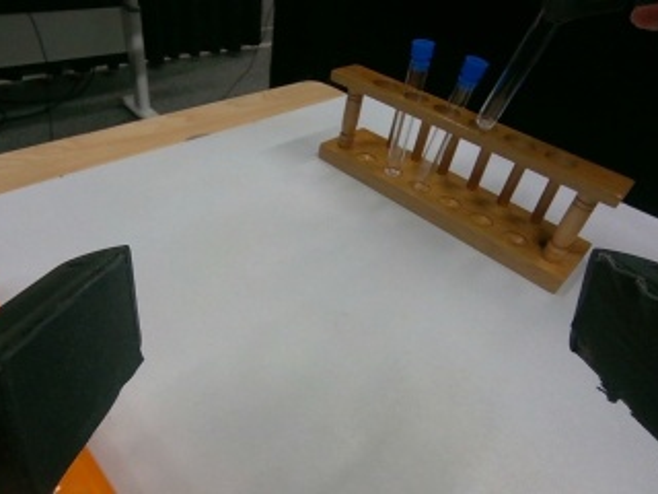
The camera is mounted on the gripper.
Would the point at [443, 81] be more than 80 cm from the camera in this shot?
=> Yes.
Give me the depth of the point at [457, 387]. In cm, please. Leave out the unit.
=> 25.6
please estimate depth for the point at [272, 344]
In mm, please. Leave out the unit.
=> 259
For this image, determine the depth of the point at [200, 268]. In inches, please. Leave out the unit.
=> 11.7
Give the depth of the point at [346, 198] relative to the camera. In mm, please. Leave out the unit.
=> 388
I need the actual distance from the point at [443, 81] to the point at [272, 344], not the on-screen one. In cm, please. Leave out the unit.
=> 98.3
